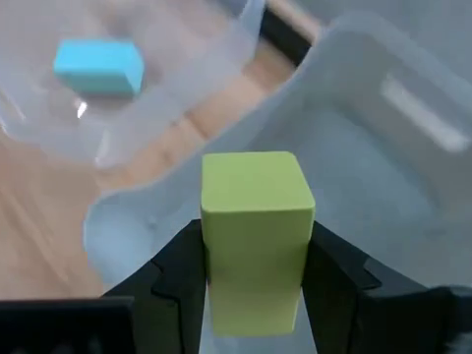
Say the light blue block at [98, 65] is blown rightward. Does it drift toward the edge or the middle of the image? the middle
If the light blue block at [98, 65] were pushed sideways toward the image's nearest edge, would it go left or right? left
Suppose both were swapped for identical balls at the same spots. Which ball would appear larger, the light blue block at [98, 65] or the lime green block at [258, 200]? the lime green block
